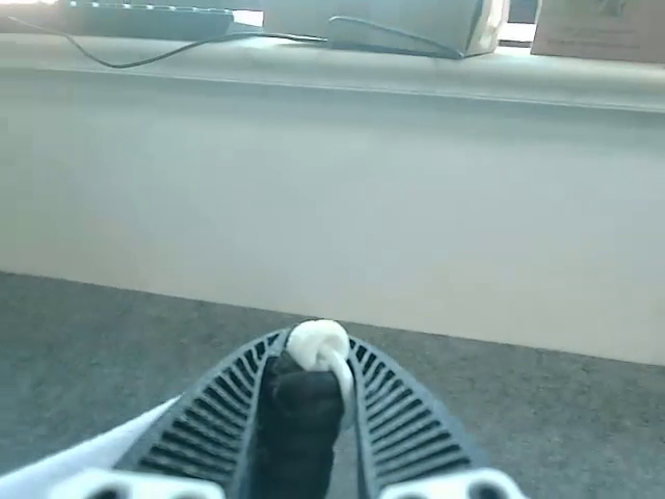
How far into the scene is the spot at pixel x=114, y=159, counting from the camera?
~47.2cm
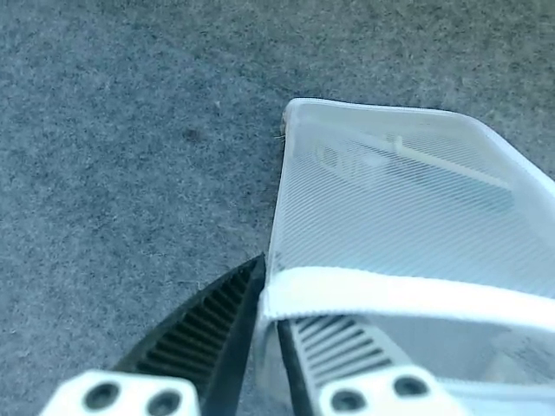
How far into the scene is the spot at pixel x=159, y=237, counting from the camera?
~27.3cm
